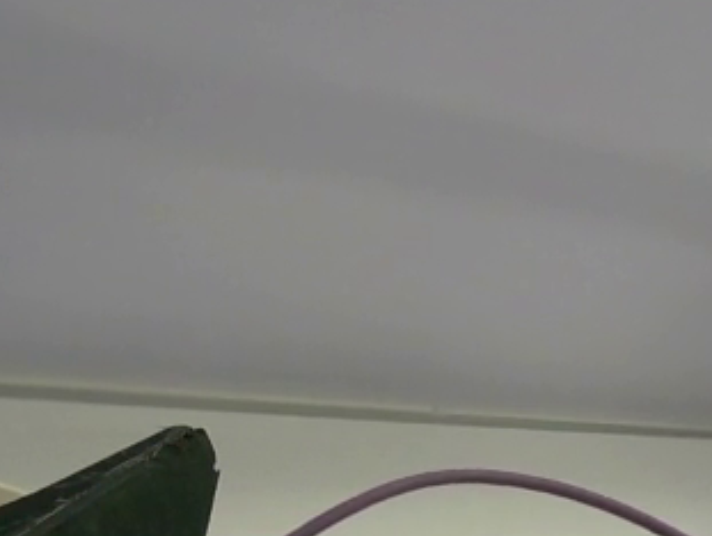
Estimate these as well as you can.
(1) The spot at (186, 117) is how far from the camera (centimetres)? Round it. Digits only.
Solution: 71
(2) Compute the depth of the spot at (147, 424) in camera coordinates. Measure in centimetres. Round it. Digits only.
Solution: 76
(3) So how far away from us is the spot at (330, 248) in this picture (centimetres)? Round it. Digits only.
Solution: 79
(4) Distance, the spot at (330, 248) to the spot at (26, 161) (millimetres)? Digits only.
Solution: 239
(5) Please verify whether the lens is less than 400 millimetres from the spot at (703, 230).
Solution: Nope
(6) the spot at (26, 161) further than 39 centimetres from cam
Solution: Yep
